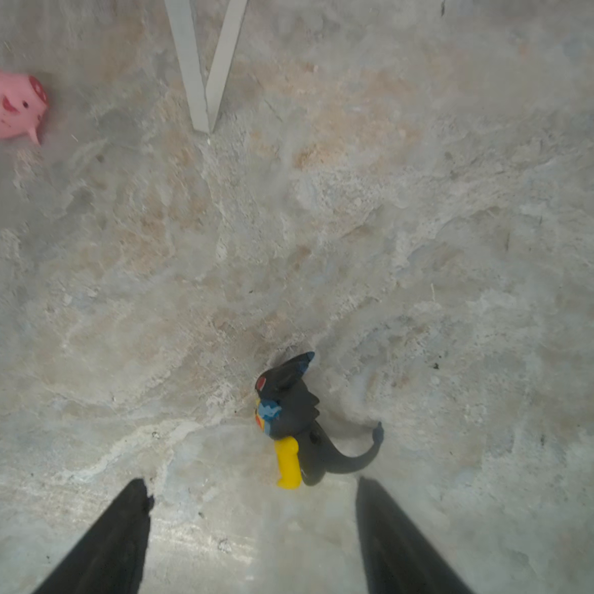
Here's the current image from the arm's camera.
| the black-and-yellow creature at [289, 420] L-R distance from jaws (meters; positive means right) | 0.016 |
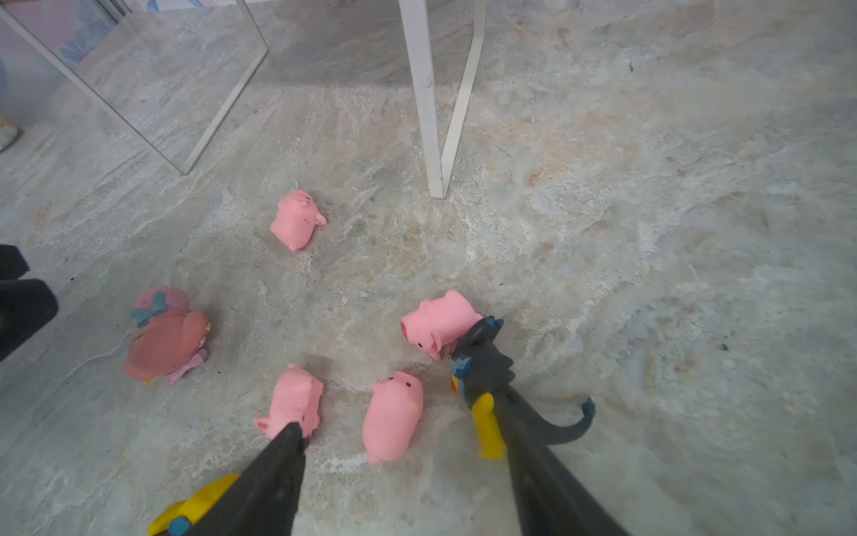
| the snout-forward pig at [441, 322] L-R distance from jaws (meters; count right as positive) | 0.018 |
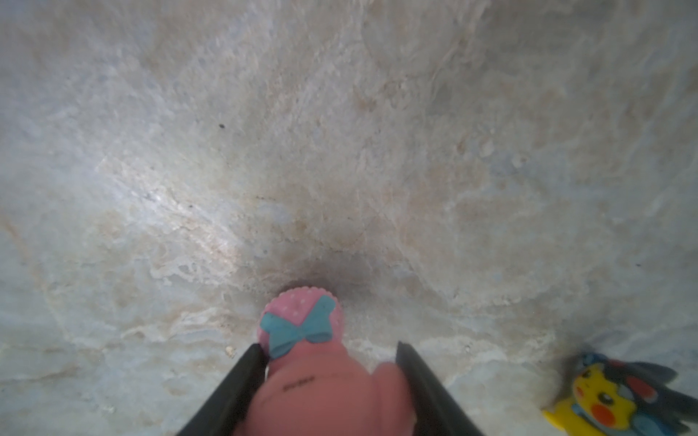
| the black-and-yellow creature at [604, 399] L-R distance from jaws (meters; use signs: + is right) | 0.139 |
